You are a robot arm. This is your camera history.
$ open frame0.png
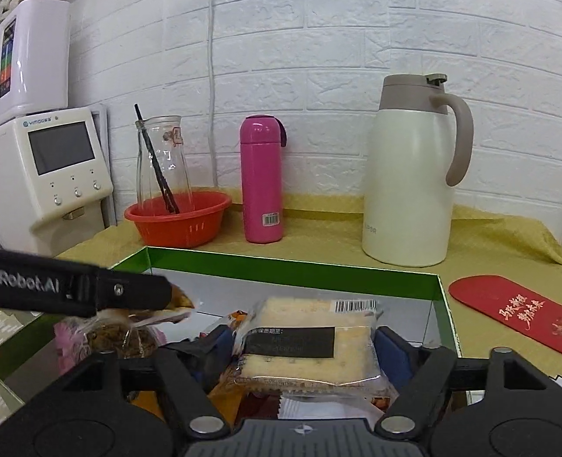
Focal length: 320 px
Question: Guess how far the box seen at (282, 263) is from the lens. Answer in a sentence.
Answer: From the lens, the box seen at (282, 263) is about 28.0 centimeters away.

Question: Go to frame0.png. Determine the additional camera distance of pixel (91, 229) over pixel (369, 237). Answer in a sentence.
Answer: Compared with pixel (369, 237), pixel (91, 229) is farther from the lens by 24.1 centimeters.

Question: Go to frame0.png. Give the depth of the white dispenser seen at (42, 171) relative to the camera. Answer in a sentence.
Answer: The range from the camera to the white dispenser seen at (42, 171) is 52.6 centimeters.

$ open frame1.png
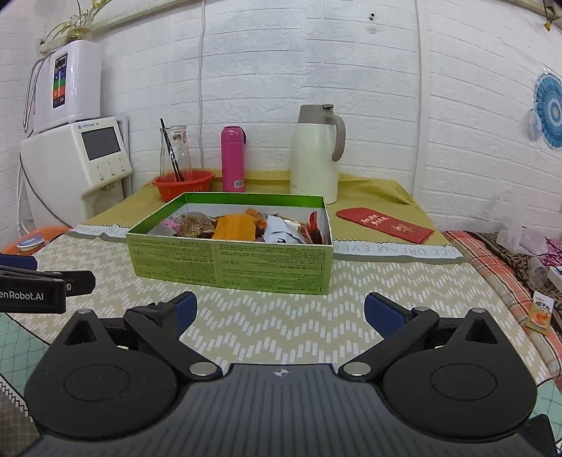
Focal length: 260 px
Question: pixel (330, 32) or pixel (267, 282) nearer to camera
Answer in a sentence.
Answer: Of the two, pixel (330, 32) and pixel (267, 282), the one nearest the camera is pixel (267, 282).

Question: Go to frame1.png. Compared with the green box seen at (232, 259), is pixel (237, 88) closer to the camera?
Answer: Nope.

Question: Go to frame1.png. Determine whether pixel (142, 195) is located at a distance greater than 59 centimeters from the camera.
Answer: Yep.

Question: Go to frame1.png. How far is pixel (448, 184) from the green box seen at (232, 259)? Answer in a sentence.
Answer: Taking depth into account, pixel (448, 184) and the green box seen at (232, 259) are 76.4 centimeters apart.

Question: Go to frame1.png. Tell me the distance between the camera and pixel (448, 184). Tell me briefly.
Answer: The camera sees pixel (448, 184) at a depth of 73.5 centimeters.

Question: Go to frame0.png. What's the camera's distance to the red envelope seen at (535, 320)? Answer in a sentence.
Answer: The depth at the red envelope seen at (535, 320) is 26.5 centimeters.

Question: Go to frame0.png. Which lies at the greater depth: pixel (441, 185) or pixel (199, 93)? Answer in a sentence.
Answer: Of pixel (441, 185) and pixel (199, 93), the one with the larger depth is pixel (199, 93).

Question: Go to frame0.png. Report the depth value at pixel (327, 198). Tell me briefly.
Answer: Pixel (327, 198) appears at a camera distance of 56.5 centimeters.

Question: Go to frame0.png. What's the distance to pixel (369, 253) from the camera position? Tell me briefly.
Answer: Pixel (369, 253) appears at a camera distance of 46.8 centimeters.

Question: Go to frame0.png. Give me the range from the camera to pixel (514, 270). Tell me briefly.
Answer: The depth of pixel (514, 270) is 38.4 centimeters.

